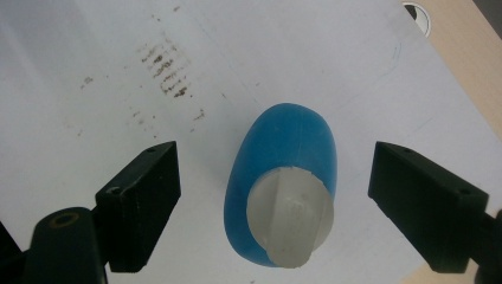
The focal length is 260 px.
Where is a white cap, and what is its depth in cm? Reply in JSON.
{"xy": [290, 201], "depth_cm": 9.1}
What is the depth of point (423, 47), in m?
0.291
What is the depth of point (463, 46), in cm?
30.9
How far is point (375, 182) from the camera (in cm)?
10.1
